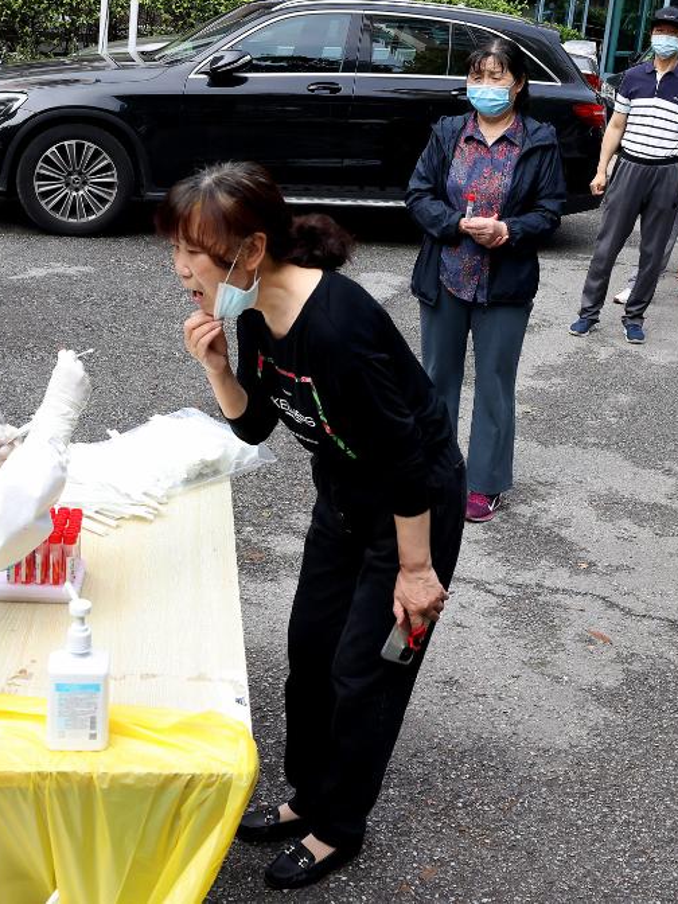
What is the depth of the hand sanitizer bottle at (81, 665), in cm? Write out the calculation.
Edges: (78, 597), (77, 751)
True size: about 25.9 cm
Size in the image = sqrt((78 - 77)^2 + (751 - 597)^2) = 154 px
Focal length: about 1340 px
Depth = focal length * true size / size in the image = 1340 * 25.9 / 154 = 225.4 cm
